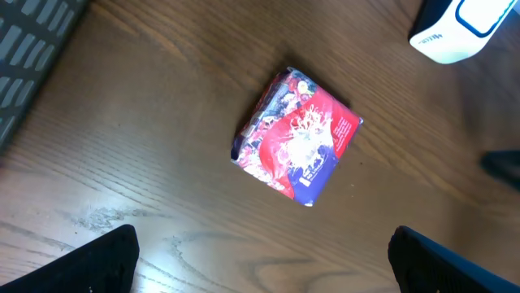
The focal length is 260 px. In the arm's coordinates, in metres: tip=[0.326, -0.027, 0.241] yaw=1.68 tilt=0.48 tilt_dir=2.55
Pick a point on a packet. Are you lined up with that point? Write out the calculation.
Packet: pixel (296, 133)
Spot straight below the gripper: (197, 156)
Offset right in the image ≈ 0.105 m
Offset up in the image ≈ 0.030 m
Image right, in the arm's axes = (cos(yaw), sin(yaw)) = (cos(1.68), sin(1.68)) = (-0.109, 0.994)
Image up, in the arm's axes = (-sin(yaw), cos(yaw)) = (-0.994, -0.109)
Move = offset right × image right + offset up × image up = 0.105 × (-0.109, 0.994) + 0.030 × (-0.994, -0.109) = (-0.041, 0.101) m
New position = tip + move = (0.326, -0.027) + (-0.041, 0.101) = (0.285, 0.074) m
Distance to move = √((-0.041)² + 0.101²) = 0.109 m
Lined up (within 0.02 m)? 0.109 ≥ 0.02, so no
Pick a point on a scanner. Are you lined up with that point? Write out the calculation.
Scanner: pixel (459, 29)
Spot straight below the gripper: (197, 156)
Offset right in the image ≈ 0.347 m
Offset up in the image ≈ 0.172 m
Image right, in the arm's axes = (cos(yaw), sin(yaw)) = (cos(1.68), sin(1.68)) = (-0.109, 0.994)
Image up, in the arm's axes = (-sin(yaw), cos(yaw)) = (-0.994, -0.109)
Move = offset right × image right + offset up × image up = 0.347 × (-0.109, 0.994) + 0.172 × (-0.994, -0.109) = (-0.209, 0.326) m
New position = tip + move = (0.326, -0.027) + (-0.209, 0.326) = (0.117, 0.299) m
Distance to move = √((-0.209)² + 0.326²) = 0.387 m
Lined up (within 0.02 m)? 0.387 ≥ 0.02, so no
